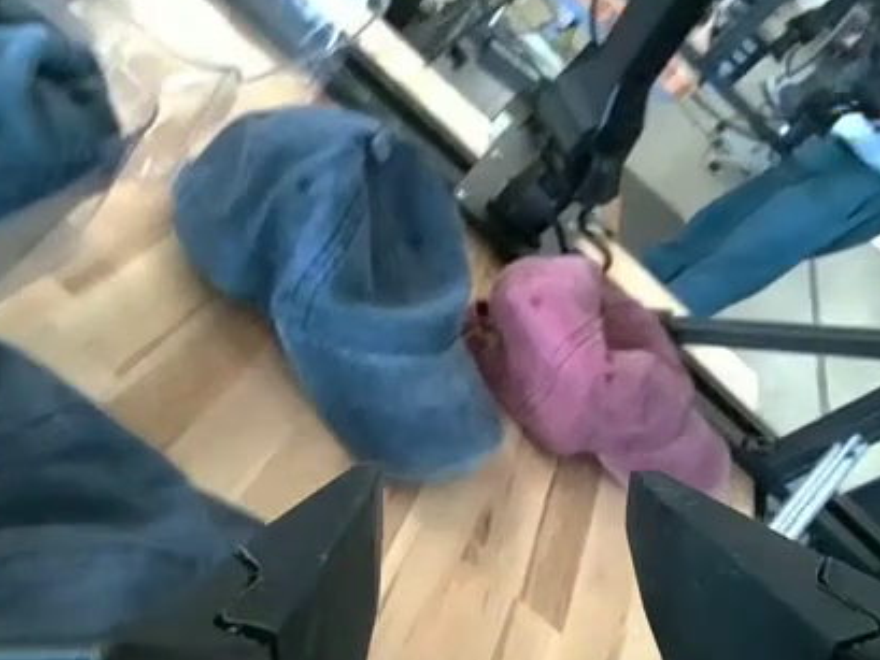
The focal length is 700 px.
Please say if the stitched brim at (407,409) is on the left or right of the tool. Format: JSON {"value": "left"}
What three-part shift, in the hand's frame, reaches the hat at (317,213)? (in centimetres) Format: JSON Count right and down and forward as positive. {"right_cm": -9.2, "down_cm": -1.1, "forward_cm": 31.0}
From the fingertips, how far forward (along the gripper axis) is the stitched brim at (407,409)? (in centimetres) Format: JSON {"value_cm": 30.8}
